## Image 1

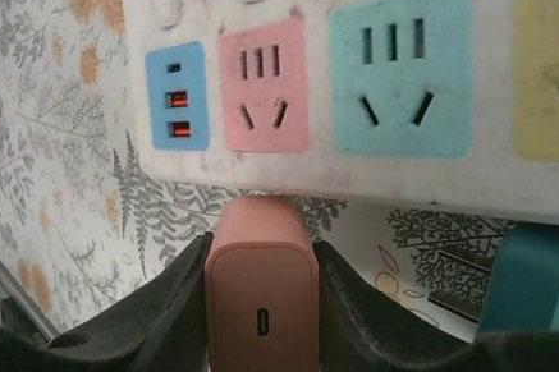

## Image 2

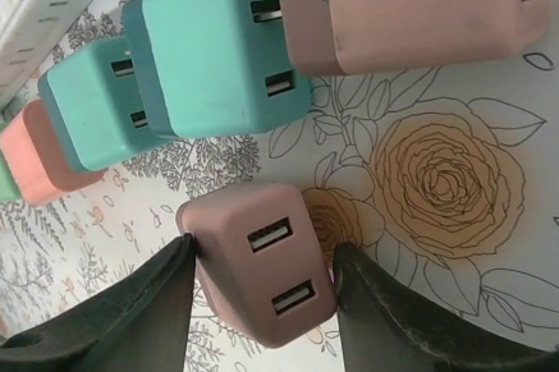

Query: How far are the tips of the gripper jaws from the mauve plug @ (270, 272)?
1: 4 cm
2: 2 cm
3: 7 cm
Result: 2
